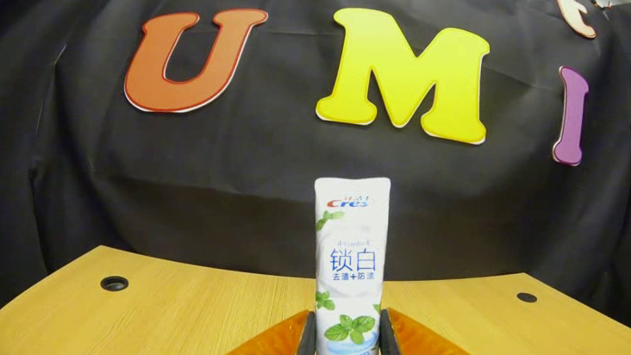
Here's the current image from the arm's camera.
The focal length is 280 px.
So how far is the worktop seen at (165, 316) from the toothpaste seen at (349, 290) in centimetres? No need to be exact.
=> 34
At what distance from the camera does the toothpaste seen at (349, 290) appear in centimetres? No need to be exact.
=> 11
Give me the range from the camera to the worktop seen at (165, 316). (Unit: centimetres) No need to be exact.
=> 30
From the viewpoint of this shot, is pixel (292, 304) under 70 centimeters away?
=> Yes
